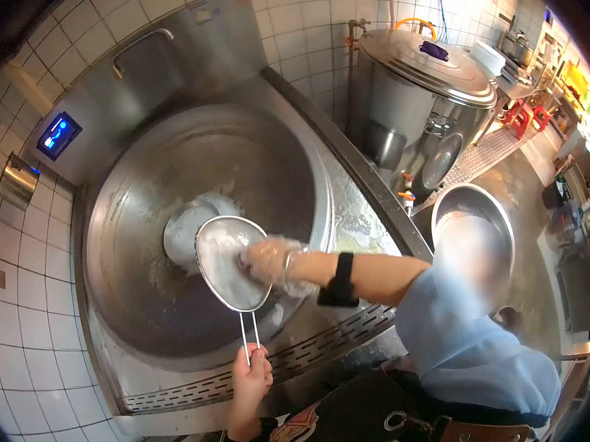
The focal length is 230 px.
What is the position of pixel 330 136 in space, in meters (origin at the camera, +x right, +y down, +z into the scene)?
(0.107, -0.251, 0.637)

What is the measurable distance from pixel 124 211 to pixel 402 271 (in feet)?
3.12

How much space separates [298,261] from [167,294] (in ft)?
1.93

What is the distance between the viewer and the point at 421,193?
1.15 m

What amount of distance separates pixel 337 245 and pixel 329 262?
22.9cm

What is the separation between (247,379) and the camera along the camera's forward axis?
0.27 m

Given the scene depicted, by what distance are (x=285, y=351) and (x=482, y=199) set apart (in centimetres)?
138.0

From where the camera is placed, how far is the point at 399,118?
812mm

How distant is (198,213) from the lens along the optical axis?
2.534 ft

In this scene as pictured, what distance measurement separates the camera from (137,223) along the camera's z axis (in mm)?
747

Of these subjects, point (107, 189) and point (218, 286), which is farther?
point (107, 189)

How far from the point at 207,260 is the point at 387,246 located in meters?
0.41

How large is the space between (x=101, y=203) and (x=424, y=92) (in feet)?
4.25

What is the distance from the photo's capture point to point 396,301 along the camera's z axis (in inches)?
10.49

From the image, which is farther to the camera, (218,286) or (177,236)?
(177,236)

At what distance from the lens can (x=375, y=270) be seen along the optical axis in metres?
0.29

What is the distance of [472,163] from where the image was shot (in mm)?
1363

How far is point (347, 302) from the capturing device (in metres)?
0.35

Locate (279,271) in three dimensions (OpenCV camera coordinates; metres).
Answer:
(-0.023, 0.077, 0.340)

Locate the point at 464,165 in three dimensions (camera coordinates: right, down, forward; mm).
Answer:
(1321, -451, 1358)
